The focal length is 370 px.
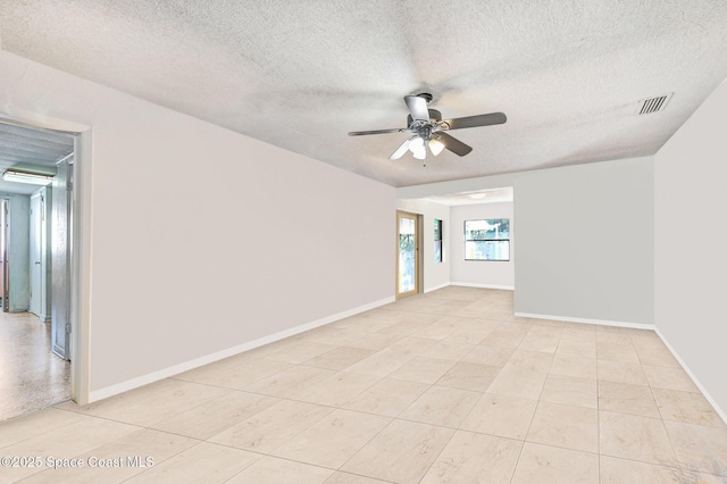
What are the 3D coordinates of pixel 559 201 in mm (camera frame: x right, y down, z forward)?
(3096, -637, 5844)

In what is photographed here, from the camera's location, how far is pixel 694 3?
1869 mm

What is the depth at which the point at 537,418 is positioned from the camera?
8.60 ft

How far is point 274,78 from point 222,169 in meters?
1.52

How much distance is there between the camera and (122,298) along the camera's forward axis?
10.0 ft

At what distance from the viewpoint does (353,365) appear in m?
3.80

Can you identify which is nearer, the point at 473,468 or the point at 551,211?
the point at 473,468

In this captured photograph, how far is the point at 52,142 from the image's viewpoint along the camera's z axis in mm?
3898

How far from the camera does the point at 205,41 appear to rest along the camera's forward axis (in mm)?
2230

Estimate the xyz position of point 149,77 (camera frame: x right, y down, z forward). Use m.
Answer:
(-1.58, -1.21, 2.73)

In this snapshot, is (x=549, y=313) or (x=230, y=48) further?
(x=549, y=313)

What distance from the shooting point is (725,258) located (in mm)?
2658

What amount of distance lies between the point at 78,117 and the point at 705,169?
4.98 meters

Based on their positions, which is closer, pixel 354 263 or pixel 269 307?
pixel 269 307

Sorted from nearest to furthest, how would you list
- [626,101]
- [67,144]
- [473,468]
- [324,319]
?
[473,468] → [626,101] → [67,144] → [324,319]

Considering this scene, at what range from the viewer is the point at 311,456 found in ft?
7.14

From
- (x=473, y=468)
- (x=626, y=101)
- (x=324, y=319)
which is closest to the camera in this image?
(x=473, y=468)

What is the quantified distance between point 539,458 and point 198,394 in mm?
2541

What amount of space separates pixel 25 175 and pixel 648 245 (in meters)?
8.83

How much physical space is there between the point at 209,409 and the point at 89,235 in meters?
1.62

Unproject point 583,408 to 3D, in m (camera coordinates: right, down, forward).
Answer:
(1.65, 1.25, 2.78)

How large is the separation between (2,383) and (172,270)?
1733 mm

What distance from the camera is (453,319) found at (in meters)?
5.98
